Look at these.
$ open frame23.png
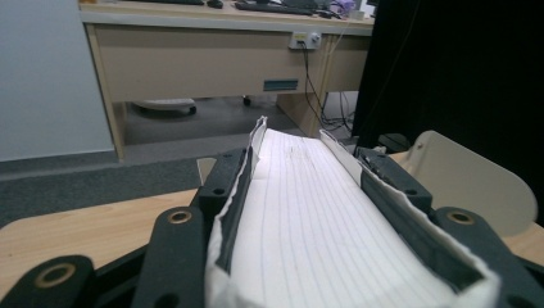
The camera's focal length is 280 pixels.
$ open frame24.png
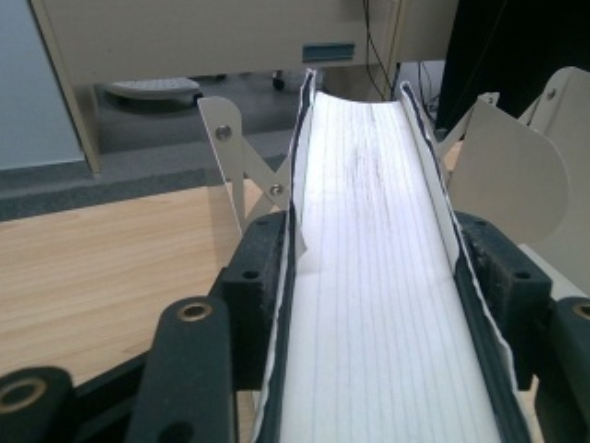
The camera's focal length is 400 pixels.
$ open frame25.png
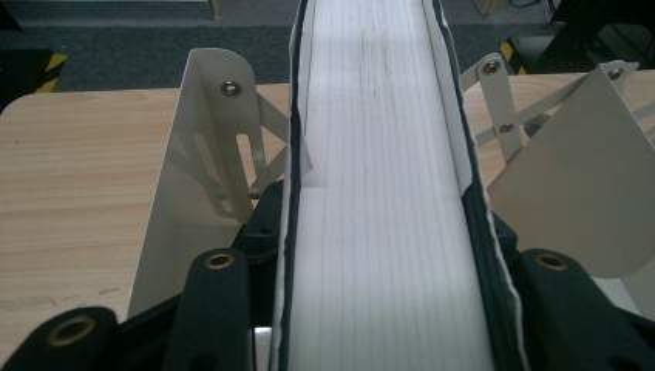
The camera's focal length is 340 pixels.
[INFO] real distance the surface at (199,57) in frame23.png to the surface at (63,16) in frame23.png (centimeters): 55.7
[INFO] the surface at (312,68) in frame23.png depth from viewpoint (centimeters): 167.1
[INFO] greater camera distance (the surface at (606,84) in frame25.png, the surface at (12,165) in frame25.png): surface at (12,165) in frame25.png
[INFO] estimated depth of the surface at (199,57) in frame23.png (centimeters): 139.7
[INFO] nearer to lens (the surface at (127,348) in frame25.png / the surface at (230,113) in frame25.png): surface at (127,348) in frame25.png
